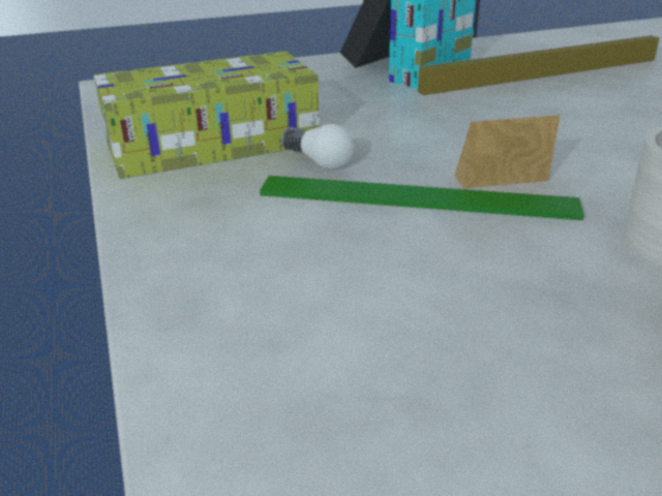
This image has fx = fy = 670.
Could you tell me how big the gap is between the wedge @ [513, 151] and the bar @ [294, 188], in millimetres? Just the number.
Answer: 9
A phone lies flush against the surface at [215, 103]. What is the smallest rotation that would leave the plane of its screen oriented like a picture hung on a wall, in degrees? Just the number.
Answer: 0
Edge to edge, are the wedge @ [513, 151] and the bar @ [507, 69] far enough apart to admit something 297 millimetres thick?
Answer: No.
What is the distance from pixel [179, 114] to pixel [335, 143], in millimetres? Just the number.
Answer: 110
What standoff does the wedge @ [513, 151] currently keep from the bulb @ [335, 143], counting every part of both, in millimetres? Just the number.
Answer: 73
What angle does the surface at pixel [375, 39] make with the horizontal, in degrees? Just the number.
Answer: 61
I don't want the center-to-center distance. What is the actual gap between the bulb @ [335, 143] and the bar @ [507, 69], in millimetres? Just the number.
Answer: 161
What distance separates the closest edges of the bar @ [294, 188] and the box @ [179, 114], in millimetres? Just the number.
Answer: 44
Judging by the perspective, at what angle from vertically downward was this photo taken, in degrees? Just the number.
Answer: 59
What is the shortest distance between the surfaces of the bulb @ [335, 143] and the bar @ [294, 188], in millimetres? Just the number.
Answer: 16
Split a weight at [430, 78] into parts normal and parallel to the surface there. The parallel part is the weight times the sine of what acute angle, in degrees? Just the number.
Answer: 90
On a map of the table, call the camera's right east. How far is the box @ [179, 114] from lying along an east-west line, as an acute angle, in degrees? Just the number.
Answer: 23
